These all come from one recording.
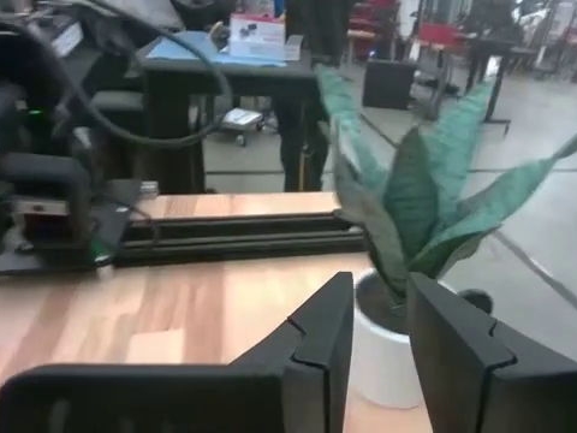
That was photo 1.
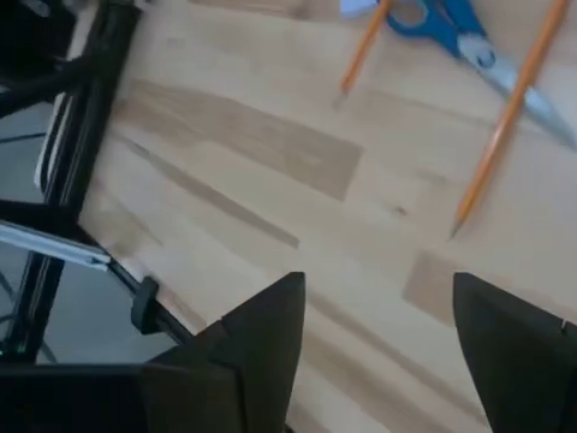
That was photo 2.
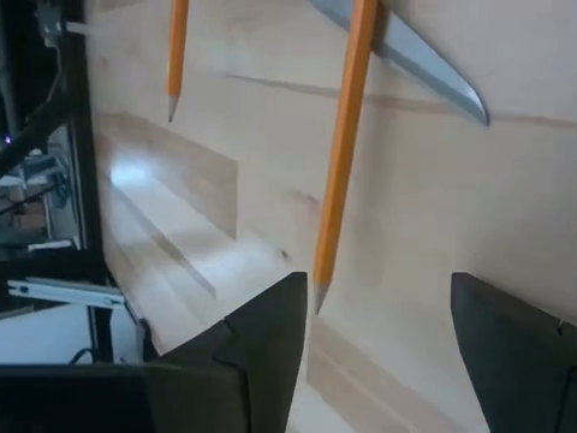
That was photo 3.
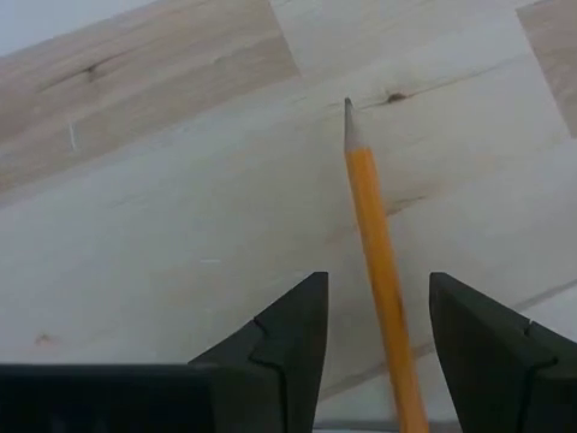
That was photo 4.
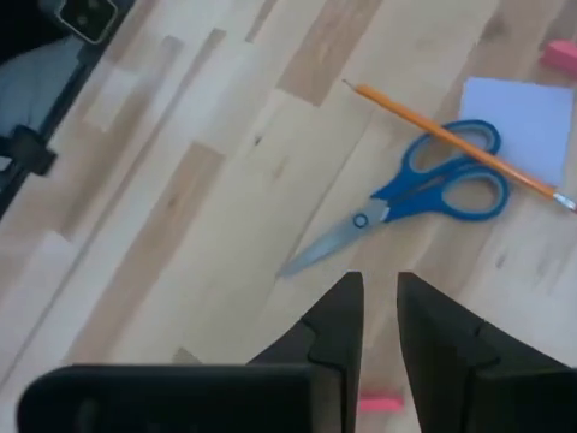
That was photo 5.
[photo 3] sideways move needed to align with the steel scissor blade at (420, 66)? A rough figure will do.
Estimate: 12 mm right.
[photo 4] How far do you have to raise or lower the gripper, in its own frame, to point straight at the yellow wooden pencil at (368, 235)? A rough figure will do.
Nudge it 10 mm up.
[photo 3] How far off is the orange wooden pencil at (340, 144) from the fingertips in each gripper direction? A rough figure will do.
The fingertips need to go 11 mm left, 34 mm up and 30 mm forward.
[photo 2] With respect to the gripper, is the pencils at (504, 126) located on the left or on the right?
Hmm, right.
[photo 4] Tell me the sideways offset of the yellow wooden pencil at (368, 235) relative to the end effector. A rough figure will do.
3 mm left, approximately.
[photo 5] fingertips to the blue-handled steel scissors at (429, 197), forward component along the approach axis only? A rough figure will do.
The blue-handled steel scissors at (429, 197): 176 mm.
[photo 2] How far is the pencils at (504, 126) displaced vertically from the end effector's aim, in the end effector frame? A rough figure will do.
About 23 mm up.
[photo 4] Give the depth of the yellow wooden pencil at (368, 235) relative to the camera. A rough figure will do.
The depth is 118 mm.
